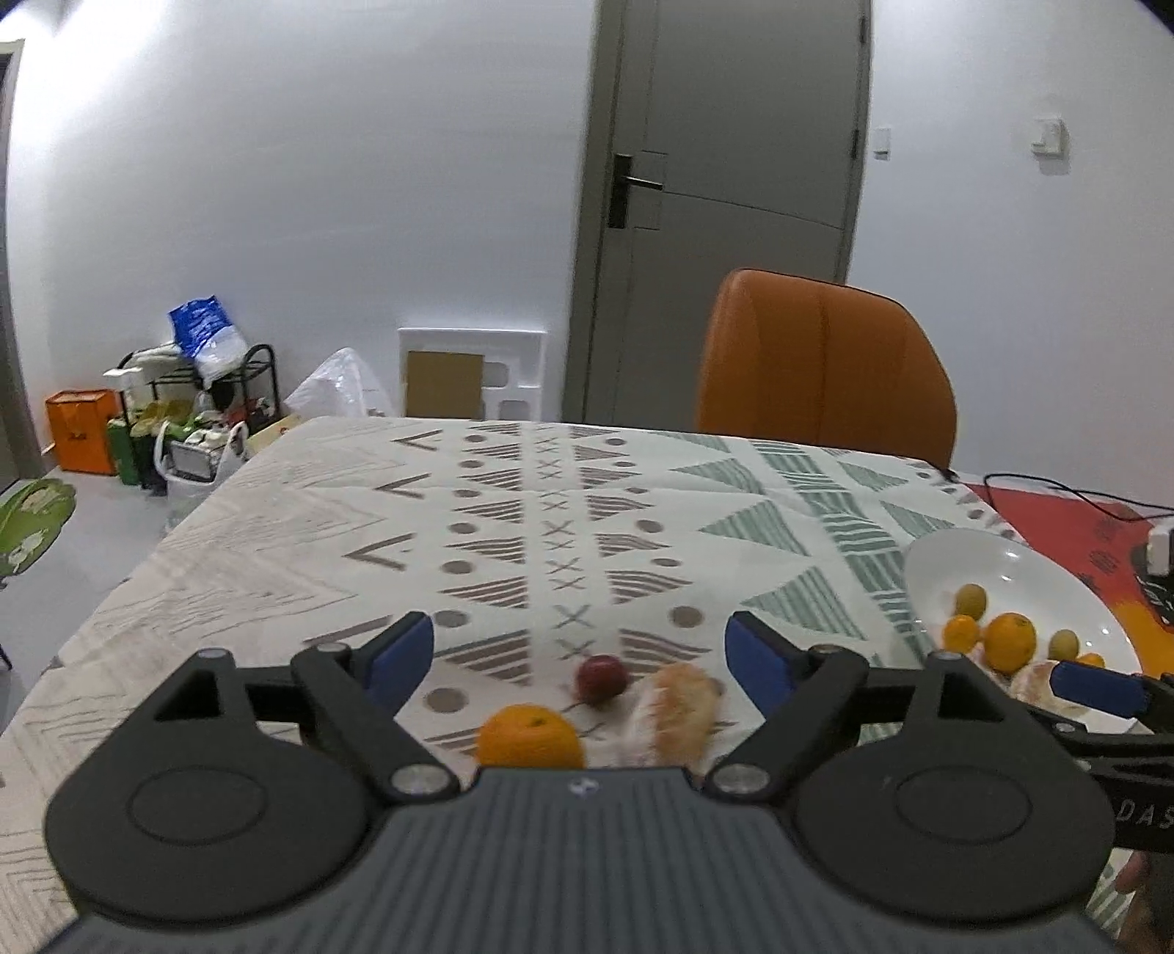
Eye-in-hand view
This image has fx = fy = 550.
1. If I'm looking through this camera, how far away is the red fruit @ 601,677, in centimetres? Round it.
24 cm
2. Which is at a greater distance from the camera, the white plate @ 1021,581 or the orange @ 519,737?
the white plate
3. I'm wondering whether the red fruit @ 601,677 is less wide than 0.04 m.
yes
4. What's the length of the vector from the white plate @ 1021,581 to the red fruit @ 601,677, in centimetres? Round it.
33 cm
